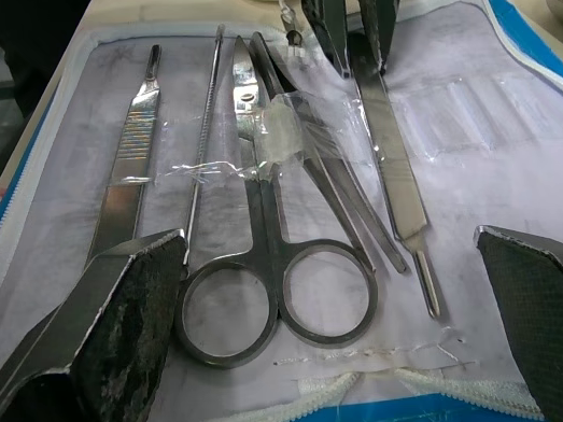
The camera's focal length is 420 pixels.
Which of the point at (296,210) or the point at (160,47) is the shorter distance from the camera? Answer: the point at (296,210)
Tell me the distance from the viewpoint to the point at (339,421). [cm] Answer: 8.1 cm
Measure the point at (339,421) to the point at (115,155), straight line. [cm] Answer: 10.0 cm
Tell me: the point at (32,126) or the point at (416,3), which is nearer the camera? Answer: the point at (32,126)
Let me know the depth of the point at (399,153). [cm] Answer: 12.6 cm
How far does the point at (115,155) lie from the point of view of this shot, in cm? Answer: 13.2 cm
